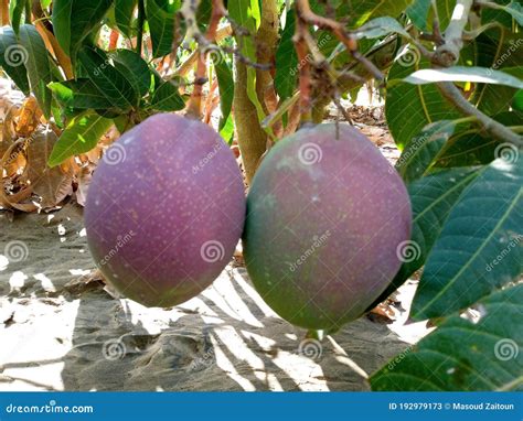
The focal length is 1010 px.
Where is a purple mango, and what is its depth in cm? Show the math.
Location: (324, 227)
Opposite edges: (311, 328), (340, 126)
Span in pixels = sqrt((340 - 311)**2 + (328 - 126)**2) = 204 px
True span ~ 11.0 cm
Distance from the camera = focal length * true span / span in pixels = 1010 * 11.0 / 204 = 54.5 cm
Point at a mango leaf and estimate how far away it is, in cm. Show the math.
Location: (428, 217)
Opposite edges: (369, 310), (454, 169)
Span in pixels = sqrt((454 - 369)**2 + (310 - 169)**2) = 165 px
True span ~ 10.5 cm
Distance from the camera = focal length * true span / span in pixels = 1010 * 10.5 / 165 = 64.3 cm
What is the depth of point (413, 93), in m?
0.803
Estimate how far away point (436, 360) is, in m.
0.527
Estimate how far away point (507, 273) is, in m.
0.564
